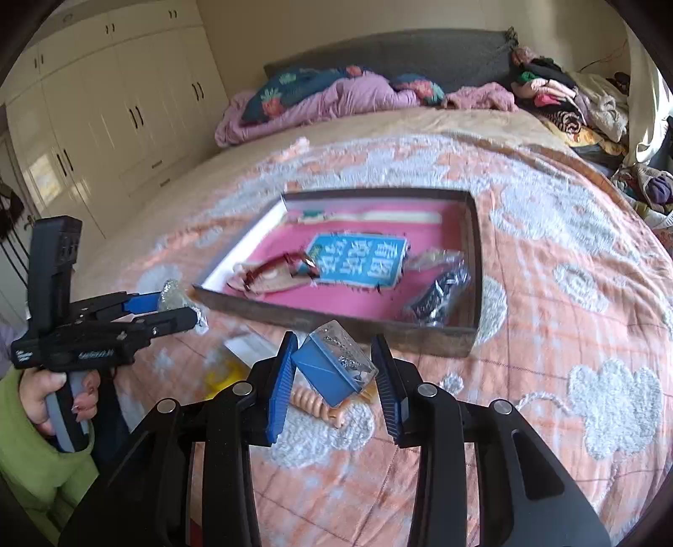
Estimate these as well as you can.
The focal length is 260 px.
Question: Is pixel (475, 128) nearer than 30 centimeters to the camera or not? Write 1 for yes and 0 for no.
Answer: 0

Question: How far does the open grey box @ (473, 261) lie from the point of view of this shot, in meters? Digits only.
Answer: 0.222

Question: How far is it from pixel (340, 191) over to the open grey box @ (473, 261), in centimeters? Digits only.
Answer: 23.1

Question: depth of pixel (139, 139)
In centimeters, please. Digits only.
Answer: 154.6

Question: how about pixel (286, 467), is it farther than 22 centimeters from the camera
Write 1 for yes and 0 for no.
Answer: 0

